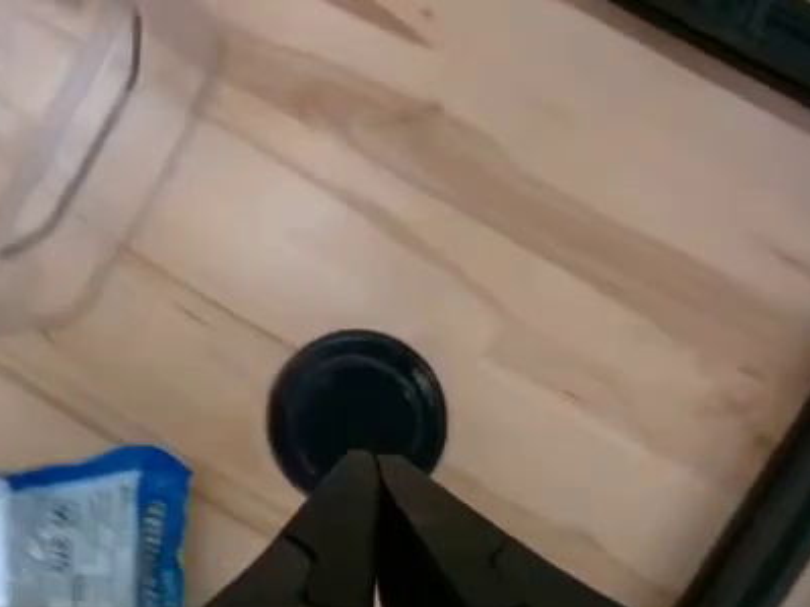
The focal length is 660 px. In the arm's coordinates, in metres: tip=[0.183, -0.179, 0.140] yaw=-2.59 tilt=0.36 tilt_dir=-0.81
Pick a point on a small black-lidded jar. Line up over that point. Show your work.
Small black-lidded jar: pixel (356, 402)
Where the gripper would land: (371, 412)
Error right in the picture ≈ -0.004 m
Error up in the picture ≈ 0.011 m
Picture right, in the arm's axes = (cos(yaw), sin(yaw)) = (cos(-2.59), sin(-2.59)) = (-0.852, -0.524)
Picture up, in the arm's axes = (-sin(yaw), cos(yaw)) = (0.524, -0.852)
Move = error right * picture right + error up * picture up = -0.004 * (-0.852, -0.524) + 0.011 * (0.524, -0.852) = (0.009, -0.007) m
Goal = tip + move = (0.183, -0.179) + (0.009, -0.007) = (0.192, -0.186) m
Distance to move = sqrt(0.009^2 + (-0.007)^2) = 0.011 m
Already lined up (within 0.02 m)? 0.011 < 0.02, so yes
